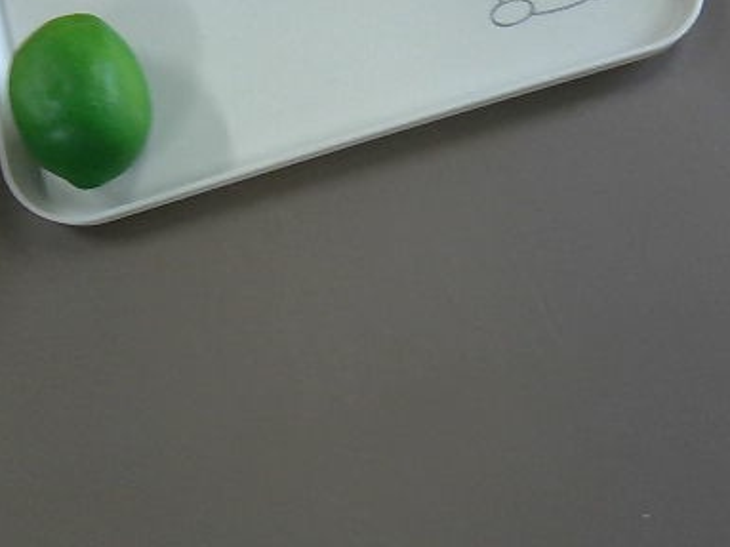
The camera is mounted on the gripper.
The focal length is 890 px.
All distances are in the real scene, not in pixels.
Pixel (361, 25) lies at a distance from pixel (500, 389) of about 17.0 centimetres.
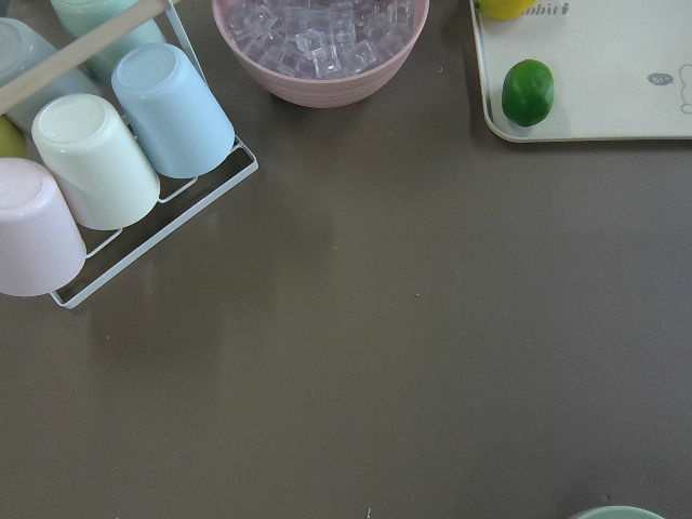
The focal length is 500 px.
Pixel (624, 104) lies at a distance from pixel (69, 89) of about 53.6 centimetres.
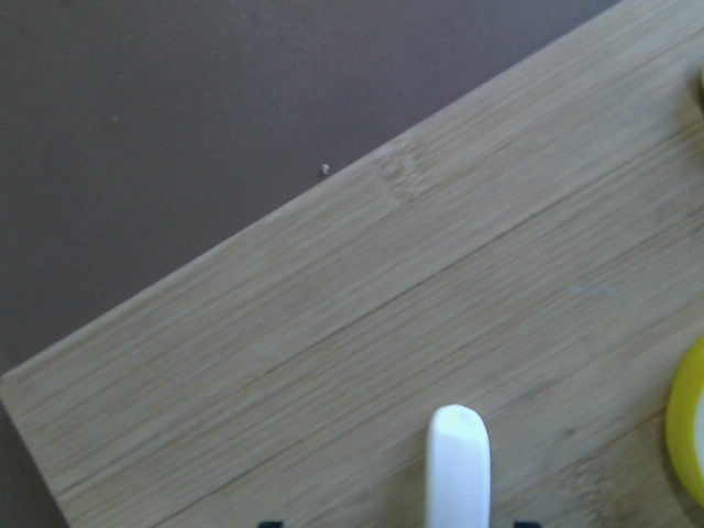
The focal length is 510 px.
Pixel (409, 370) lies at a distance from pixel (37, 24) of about 17.3 centimetres.
